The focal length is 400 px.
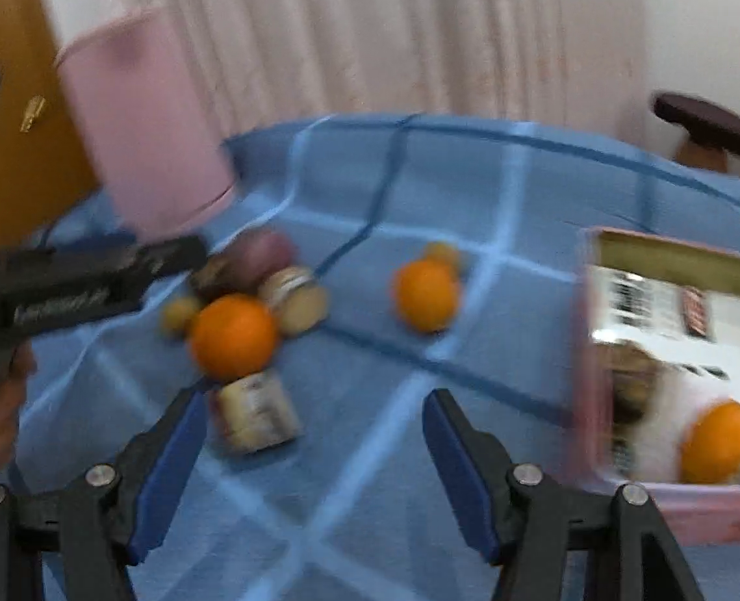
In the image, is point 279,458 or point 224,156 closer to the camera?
point 279,458

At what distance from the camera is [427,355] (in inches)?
8.09

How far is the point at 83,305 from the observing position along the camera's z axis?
0.113 m

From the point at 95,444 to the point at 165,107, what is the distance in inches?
11.54

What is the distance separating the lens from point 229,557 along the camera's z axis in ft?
0.425

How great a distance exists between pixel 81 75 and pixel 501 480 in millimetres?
412

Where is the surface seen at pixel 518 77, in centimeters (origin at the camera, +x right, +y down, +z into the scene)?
(57.8, -80.4, 123.0)

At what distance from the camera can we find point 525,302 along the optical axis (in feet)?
0.747

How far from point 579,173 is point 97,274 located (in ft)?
0.982

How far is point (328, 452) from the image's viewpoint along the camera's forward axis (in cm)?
16.8

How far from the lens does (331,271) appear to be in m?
0.274

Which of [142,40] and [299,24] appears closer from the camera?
[142,40]

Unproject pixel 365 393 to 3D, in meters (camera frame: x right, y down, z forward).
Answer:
(-0.002, 0.045, 0.192)

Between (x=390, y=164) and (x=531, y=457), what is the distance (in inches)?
10.12

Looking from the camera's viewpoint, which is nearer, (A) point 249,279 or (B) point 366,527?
(B) point 366,527

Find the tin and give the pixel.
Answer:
(713, 507)

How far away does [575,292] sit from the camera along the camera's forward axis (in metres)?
0.229

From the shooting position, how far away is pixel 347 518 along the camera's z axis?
0.469ft
